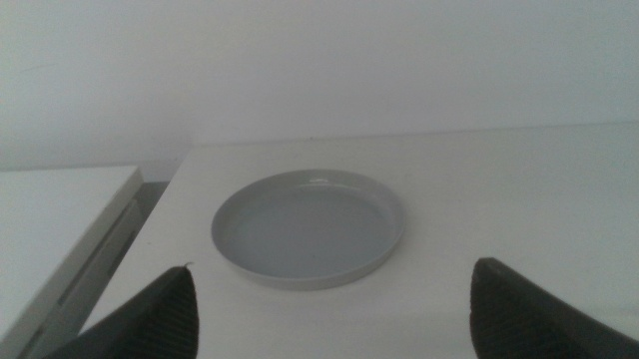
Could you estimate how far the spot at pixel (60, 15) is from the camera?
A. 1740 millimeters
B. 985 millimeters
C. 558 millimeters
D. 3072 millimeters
C.
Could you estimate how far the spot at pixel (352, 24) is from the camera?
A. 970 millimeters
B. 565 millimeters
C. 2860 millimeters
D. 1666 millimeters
B.
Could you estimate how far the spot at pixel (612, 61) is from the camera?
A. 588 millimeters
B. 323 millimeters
A.
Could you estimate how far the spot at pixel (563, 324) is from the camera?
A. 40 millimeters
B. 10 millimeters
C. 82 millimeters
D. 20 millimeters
C.
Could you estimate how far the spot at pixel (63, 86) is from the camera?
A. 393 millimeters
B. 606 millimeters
B.
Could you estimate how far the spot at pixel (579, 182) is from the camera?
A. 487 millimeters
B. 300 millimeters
A.
